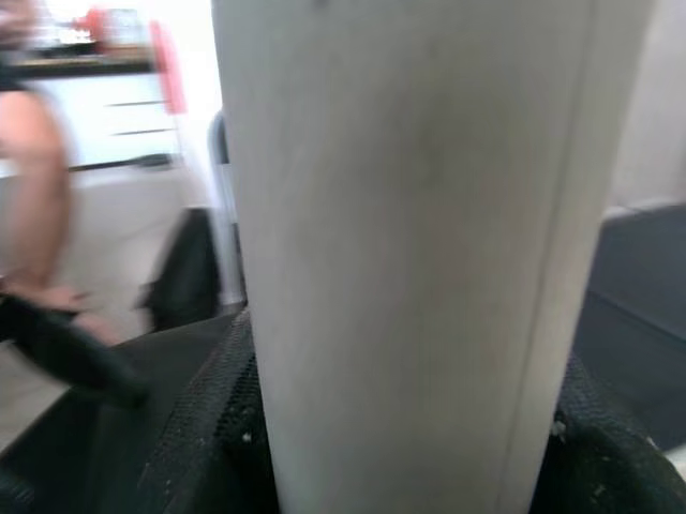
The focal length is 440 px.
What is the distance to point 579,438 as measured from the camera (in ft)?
0.186

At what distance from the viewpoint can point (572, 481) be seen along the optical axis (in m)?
0.057

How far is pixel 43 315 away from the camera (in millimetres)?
186

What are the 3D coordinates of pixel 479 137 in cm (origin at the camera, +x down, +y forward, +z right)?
(-1.2, 4.4, 1.4)

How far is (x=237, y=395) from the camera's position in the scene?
0.201 ft

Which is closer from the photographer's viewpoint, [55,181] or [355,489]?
[355,489]

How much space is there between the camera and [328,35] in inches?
1.71

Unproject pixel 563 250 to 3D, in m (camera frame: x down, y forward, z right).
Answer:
(0.000, 0.052, 0.026)

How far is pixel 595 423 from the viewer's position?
57 millimetres

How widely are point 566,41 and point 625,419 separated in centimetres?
4.8

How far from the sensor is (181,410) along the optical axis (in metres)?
0.060

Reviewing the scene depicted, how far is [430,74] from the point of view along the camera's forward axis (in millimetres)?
43

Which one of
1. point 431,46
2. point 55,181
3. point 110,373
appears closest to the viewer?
point 431,46

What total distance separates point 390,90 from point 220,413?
0.047m

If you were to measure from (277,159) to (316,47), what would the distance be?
0.50 inches

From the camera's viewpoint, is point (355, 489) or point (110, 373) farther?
point (110, 373)

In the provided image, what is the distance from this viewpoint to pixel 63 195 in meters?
0.896

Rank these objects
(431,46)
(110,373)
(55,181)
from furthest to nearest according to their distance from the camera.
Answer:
(55,181)
(110,373)
(431,46)

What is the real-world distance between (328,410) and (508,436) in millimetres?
23

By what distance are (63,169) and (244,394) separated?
1.037 m

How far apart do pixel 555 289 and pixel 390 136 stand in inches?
1.12

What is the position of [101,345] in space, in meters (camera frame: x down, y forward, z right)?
(0.042, 0.198, -0.112)

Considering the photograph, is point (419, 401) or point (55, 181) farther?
point (55, 181)
